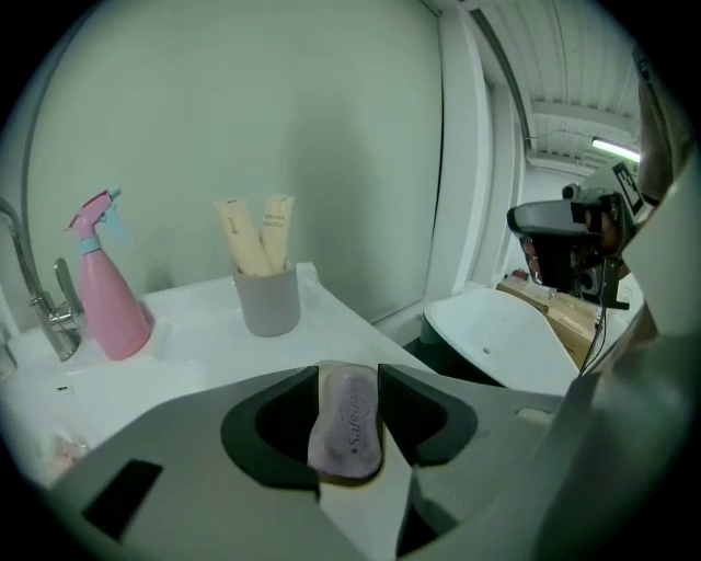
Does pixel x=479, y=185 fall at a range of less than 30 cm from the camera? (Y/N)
N

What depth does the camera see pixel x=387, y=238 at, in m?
0.653 m

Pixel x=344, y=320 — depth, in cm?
23.9 cm

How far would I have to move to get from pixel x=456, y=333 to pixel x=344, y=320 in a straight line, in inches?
20.6 in

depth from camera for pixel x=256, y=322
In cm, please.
20.2 cm

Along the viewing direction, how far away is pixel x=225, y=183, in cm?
29.0 cm

